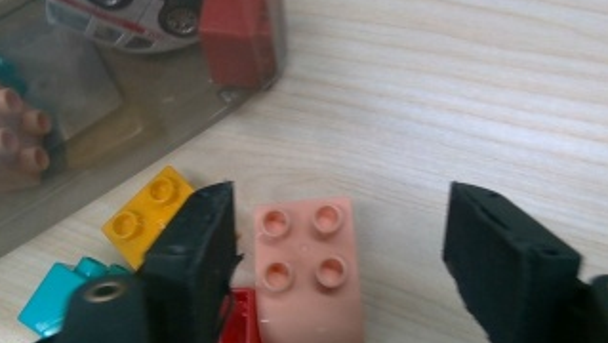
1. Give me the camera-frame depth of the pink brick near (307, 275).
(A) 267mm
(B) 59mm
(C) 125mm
(C)
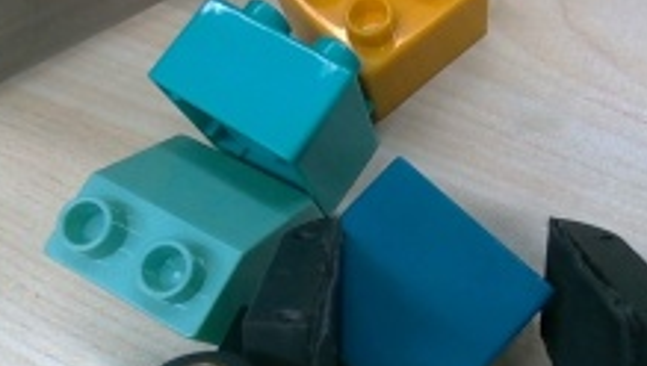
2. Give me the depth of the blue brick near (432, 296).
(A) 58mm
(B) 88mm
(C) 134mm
(B)
